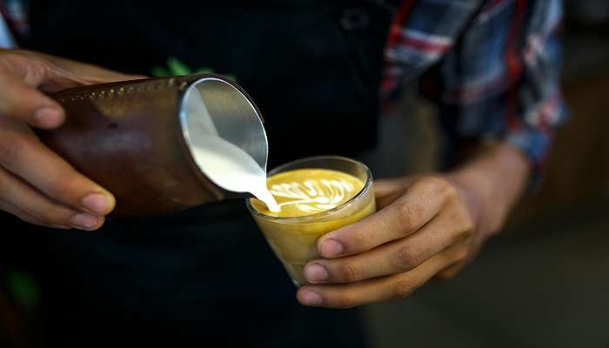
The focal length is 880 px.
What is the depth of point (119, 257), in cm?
77.8
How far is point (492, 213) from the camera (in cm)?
75.2
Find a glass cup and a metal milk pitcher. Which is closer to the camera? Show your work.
Glass cup: at (319, 224), depth ≈ 58.0 cm
Metal milk pitcher: at (155, 138), depth ≈ 49.6 cm
Depths: 49.6 < 58.0
Closer: metal milk pitcher
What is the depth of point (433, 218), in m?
0.602
